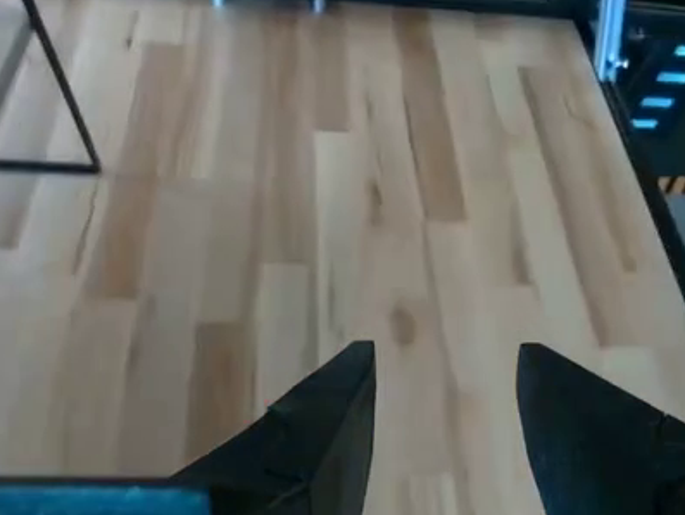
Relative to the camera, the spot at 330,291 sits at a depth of 43.7 cm.
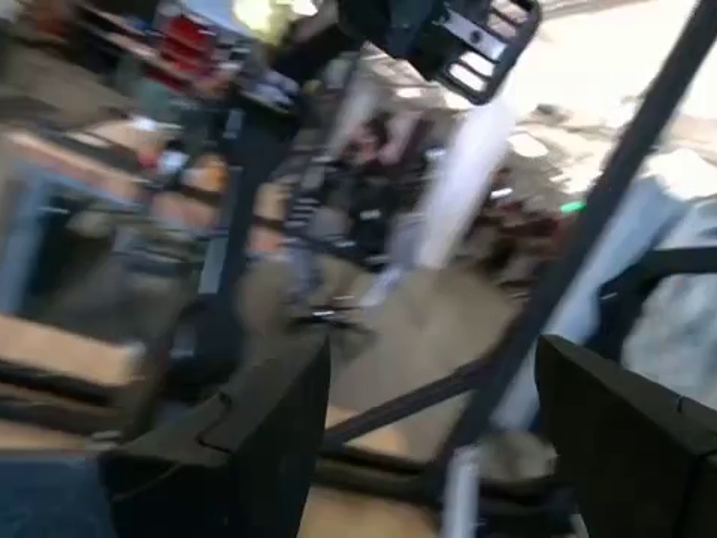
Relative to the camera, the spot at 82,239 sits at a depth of 236.5 cm.
